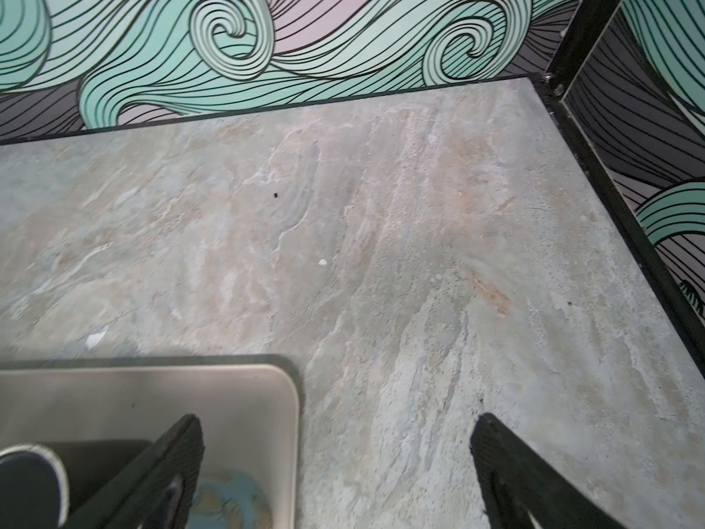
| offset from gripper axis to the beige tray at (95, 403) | Left 0.222 m, down 0.146 m |
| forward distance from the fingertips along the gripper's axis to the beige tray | 0.129 m |
